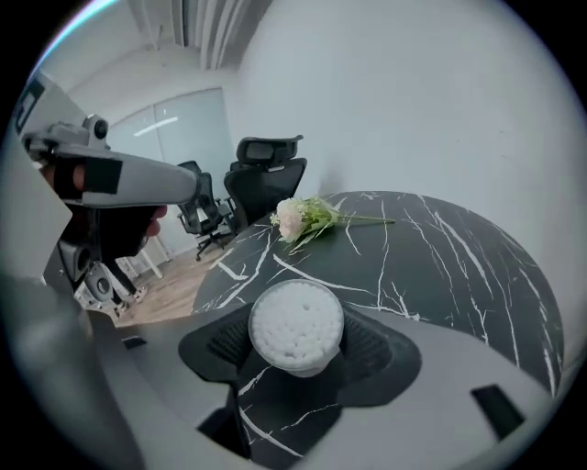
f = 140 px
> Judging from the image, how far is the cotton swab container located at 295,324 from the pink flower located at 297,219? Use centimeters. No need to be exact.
25
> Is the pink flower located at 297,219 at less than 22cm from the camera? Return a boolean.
false
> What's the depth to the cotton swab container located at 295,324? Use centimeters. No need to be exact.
8
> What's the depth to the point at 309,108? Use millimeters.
798
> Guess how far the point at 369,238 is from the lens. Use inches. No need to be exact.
11
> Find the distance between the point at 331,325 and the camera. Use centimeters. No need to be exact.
7
